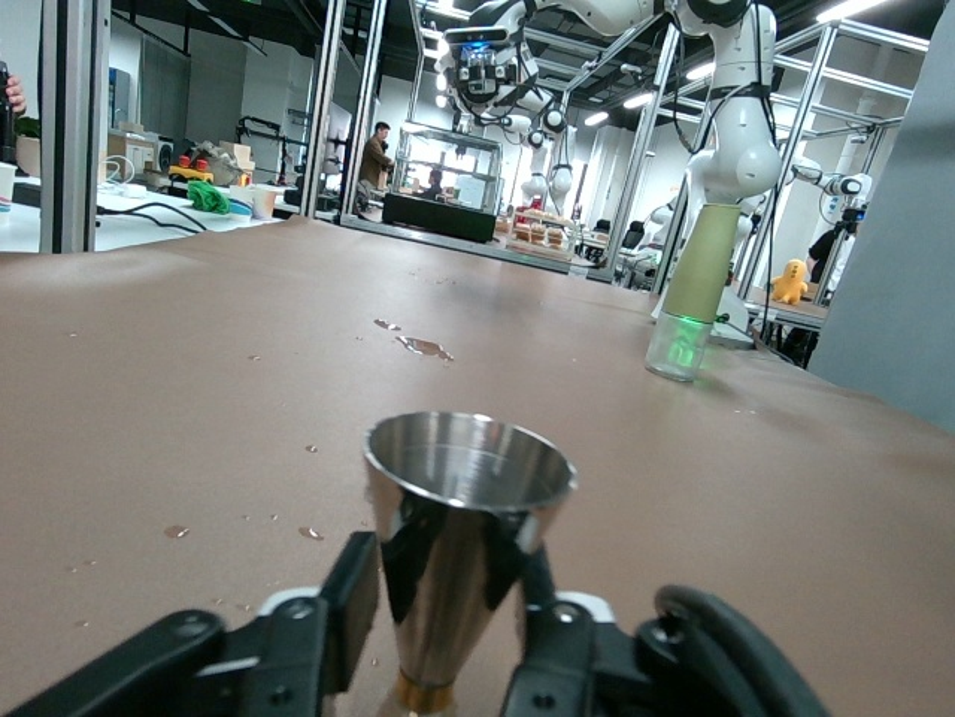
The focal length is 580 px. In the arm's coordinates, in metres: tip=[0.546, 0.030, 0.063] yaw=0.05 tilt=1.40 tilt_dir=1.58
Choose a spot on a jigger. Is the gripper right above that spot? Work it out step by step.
Jigger: at (469, 489)
Spot straight below the gripper: below the picture
Error right in the picture ~ 0.001 m
Error up in the picture ~ 0.010 m
Picture right, in the arm's axes = (cos(yaw), sin(yaw)) = (cos(0.05), sin(0.05)) = (0.999, 0.050)
Picture up, in the arm's axes = (-sin(yaw), cos(yaw)) = (-0.050, 0.999)
Move = error right * picture right + error up * picture up = 0.001 * (0.999, 0.050) + 0.010 * (-0.050, 0.999) = (0.000, 0.010) m
New position = tip + move = (0.546, 0.030) + (0.000, 0.010) = (0.546, 0.040) m
Length of the move = sqrt(0.000**2 + 0.010**2) = 0.010 m
Lined up (within 0.02 m)? 0.010 < 0.02, so yes
